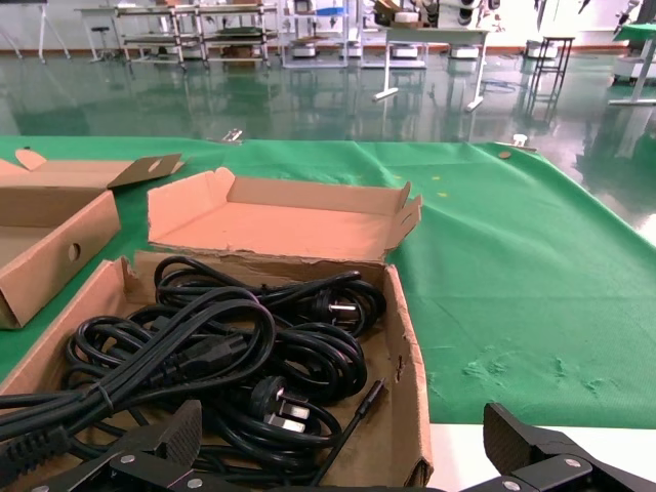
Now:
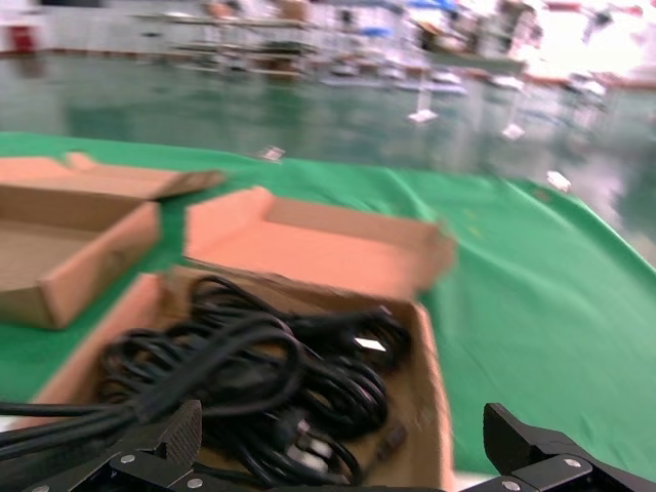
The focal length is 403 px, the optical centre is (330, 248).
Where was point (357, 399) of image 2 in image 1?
[334, 362]
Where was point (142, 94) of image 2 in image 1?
[99, 92]
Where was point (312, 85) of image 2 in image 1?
[274, 70]
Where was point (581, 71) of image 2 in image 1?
[537, 38]
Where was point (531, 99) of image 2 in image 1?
[493, 70]
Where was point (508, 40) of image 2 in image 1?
[468, 11]
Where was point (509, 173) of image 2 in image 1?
[476, 140]
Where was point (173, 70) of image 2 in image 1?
[129, 65]
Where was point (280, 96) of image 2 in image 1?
[243, 84]
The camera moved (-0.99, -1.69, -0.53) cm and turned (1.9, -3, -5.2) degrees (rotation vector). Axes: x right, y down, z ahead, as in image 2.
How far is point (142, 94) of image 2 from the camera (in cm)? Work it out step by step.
In image 1: (99, 92)
Lens distortion: small
With the camera's turn undone = (99, 92) rotated by (-1.9, 3, 5.2) degrees = (143, 93)
Shift in x = 143 - 142 = 1 px, too small to triangulate
Depth ≈ 417.7 cm
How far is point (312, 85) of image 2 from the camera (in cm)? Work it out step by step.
In image 1: (274, 70)
Lens distortion: small
With the camera's turn undone = (274, 70) rotated by (-1.9, 3, 5.2) degrees = (311, 83)
Shift in y = 83 - 85 = -2 px, too small to triangulate
Depth ≈ 471.1 cm
